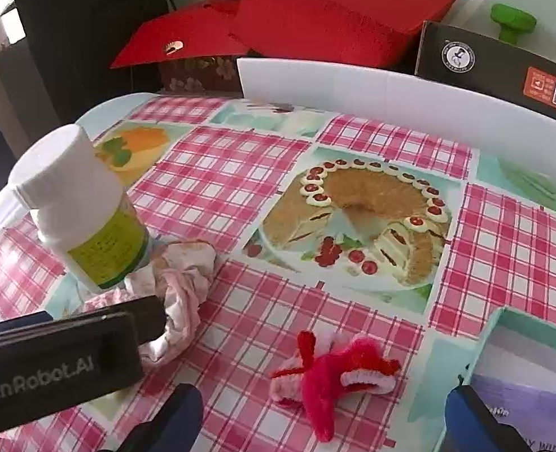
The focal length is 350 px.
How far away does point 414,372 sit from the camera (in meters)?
0.14

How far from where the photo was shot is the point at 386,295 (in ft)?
0.57

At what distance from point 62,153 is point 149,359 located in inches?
4.24

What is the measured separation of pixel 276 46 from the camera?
1.192ft

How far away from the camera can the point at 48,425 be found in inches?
5.75

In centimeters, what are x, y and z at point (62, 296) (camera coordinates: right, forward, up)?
(-15.8, 21.3, -4.3)

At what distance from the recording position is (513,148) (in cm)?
26.6

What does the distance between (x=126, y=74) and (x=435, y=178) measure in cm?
61.0

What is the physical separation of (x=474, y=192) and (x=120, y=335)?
0.748 ft

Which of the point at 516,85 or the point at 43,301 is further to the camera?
the point at 516,85

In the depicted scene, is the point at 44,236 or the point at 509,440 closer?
the point at 509,440

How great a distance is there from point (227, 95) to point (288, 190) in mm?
401

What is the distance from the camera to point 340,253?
0.647 ft

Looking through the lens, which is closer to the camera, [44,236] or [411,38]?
[44,236]

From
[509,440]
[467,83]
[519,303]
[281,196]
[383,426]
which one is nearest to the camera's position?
[509,440]

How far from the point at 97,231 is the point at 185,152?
145mm

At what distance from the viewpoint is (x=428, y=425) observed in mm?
123

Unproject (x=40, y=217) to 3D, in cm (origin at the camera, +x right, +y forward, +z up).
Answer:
(-12.5, 15.1, 1.1)

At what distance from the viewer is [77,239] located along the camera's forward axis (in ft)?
0.54

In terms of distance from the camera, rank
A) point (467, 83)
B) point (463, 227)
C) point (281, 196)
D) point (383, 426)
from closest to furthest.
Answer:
point (383, 426)
point (463, 227)
point (281, 196)
point (467, 83)

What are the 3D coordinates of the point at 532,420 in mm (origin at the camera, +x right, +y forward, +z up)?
(94, 88, -69)

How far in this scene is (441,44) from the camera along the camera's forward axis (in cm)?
26.2

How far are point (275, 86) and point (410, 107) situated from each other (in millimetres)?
157
